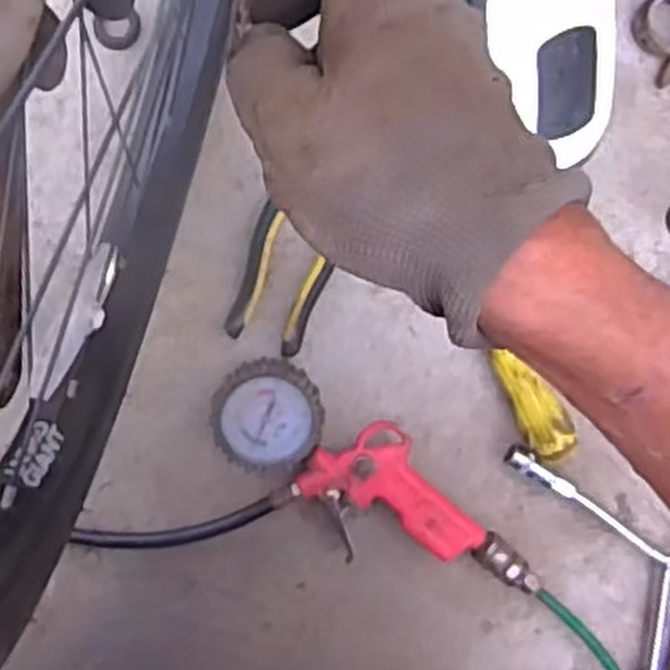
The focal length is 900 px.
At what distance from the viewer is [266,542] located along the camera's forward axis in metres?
0.611

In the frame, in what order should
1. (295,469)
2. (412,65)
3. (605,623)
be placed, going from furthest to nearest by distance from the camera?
(605,623), (295,469), (412,65)

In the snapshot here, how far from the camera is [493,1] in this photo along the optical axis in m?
0.561

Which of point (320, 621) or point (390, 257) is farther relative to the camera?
point (320, 621)

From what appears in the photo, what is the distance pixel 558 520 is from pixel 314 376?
0.196 metres

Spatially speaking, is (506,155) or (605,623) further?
(605,623)

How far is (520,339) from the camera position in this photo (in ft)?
0.847

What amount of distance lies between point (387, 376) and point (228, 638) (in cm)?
21.5

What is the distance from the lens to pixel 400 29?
0.259m

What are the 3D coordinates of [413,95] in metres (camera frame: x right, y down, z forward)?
(0.022, -0.067, 0.253)

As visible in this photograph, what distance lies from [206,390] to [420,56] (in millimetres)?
367

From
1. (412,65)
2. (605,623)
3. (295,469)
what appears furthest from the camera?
(605,623)

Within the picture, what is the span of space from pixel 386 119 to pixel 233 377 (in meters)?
0.340

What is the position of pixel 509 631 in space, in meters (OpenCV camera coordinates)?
(0.120, 0.206, 0.635)

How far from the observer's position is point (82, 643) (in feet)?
2.056

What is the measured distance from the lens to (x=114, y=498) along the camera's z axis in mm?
612

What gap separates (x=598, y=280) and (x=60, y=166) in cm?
40.0

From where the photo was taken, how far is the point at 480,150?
0.839 feet

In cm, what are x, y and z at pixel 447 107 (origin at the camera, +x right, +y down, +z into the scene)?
(3.1, -6.4, 25.7)

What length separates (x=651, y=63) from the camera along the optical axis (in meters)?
0.615

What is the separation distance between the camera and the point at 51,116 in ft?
1.823

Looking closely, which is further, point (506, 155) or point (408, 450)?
point (408, 450)

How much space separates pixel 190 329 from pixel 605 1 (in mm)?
323
